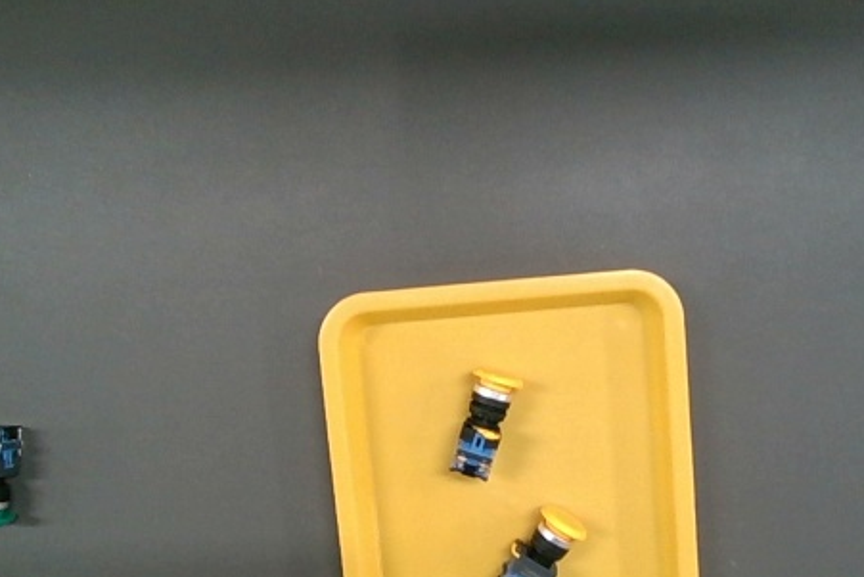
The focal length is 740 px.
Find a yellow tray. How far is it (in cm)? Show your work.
Pixel: (596, 443)
Edge pixels: (337, 515), (692, 486)
Size in pixels = sqrt((692 - 337)**2 + (515 - 486)**2) = 356 px
Physical size ~ 26.4 cm
Distance = focal length * physical size / size in pixels = 740 * 26.4 / 356 = 54.9 cm
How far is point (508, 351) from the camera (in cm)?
56.6
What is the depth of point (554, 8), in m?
0.543
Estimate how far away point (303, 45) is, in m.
0.555
